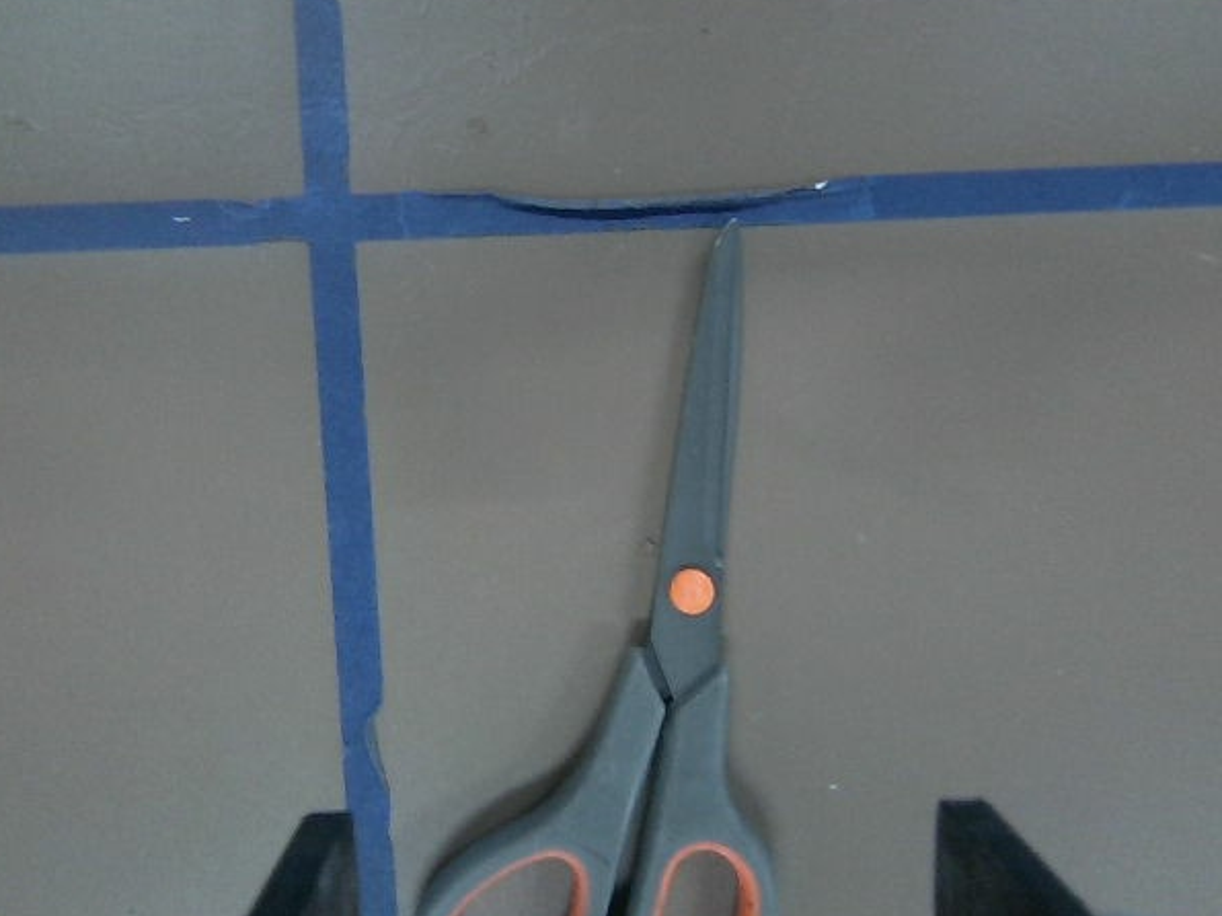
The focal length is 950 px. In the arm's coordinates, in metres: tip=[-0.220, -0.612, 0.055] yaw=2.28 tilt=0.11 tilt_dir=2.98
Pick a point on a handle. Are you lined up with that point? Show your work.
Handle: at (695, 818)
Spot straight below the gripper: (605, 735)
Gap right in the image ≈ 0.020 m
Gap up in the image ≈ -0.020 m
Image right, in the arm's axes = (cos(yaw), sin(yaw)) = (cos(2.28), sin(2.28)) = (-0.651, 0.759)
Image up, in the arm's axes = (-sin(yaw), cos(yaw)) = (-0.759, -0.651)
Move = gap right · image right + gap up · image up = 0.020 · (-0.651, 0.759) + (-0.020) · (-0.759, -0.651) = (0.002, 0.028) m
Goal = tip + move = (-0.220, -0.612) + (0.002, 0.028) = (-0.218, -0.584) m
Length of the move = √(0.002² + 0.028²) = 0.028 m
Lined up (within 0.02 m)? 0.028 ≥ 0.02, so no
